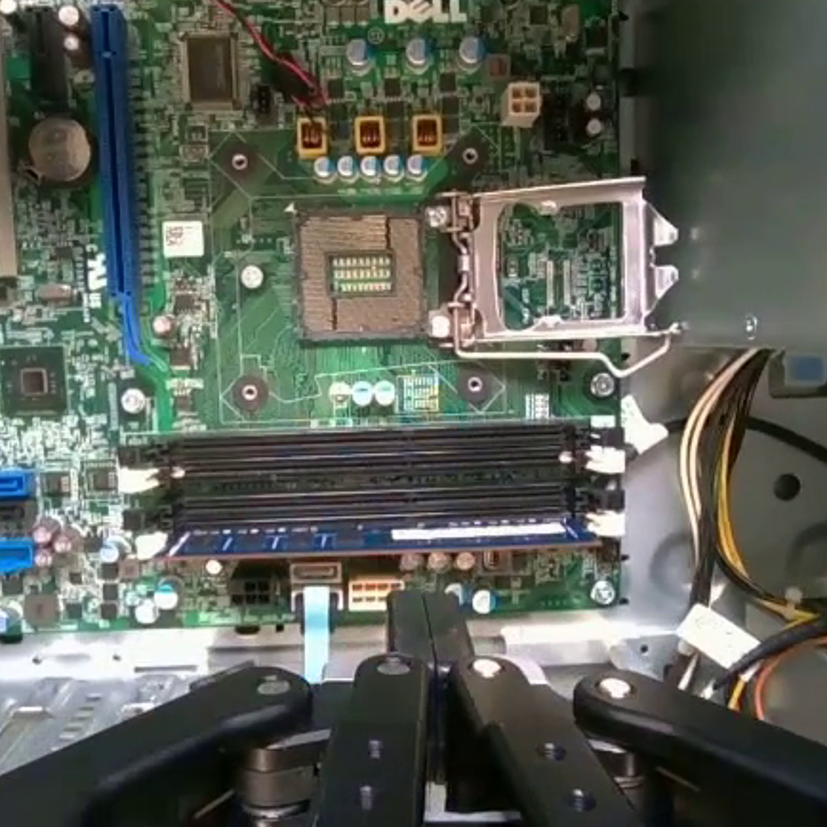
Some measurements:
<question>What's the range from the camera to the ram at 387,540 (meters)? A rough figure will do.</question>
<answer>0.24 meters from the camera.</answer>
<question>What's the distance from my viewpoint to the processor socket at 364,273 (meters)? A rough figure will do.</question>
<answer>I'd say 0.25 meters.</answer>
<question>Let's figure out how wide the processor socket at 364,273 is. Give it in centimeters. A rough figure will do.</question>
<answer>That'd be about 4 centimeters.</answer>
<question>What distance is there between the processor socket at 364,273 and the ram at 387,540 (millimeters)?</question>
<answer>Straight line: 86 millimeters.</answer>
